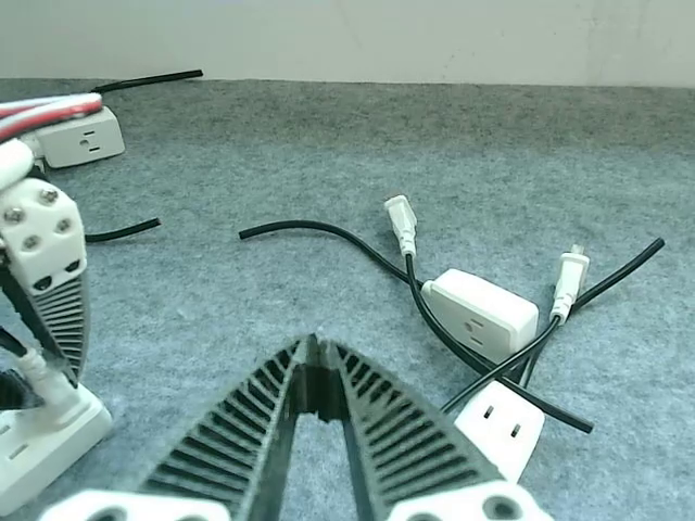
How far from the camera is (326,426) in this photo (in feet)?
0.669

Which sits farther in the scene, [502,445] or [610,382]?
[610,382]

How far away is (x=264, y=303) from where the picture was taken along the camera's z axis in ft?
0.814

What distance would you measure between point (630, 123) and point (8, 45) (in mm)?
516

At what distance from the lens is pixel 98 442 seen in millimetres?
197

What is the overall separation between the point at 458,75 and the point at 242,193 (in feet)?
0.753

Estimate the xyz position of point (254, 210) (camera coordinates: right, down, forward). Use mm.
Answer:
(-65, -32, 300)

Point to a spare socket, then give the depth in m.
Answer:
[483,310], 0.213 m

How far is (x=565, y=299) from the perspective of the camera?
238 mm

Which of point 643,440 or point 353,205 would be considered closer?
point 643,440

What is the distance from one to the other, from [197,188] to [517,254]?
0.201 metres

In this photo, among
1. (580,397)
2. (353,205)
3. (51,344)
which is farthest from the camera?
(353,205)

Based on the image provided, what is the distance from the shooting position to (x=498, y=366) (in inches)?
8.16

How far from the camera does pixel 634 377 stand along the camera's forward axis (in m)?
0.225

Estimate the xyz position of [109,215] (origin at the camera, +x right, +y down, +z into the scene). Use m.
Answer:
(-0.149, -0.028, 0.292)

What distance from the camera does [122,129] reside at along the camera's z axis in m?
0.363

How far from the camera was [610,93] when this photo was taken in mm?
415

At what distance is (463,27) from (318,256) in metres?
0.248

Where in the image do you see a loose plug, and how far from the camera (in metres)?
(400, 224), 0.274 metres
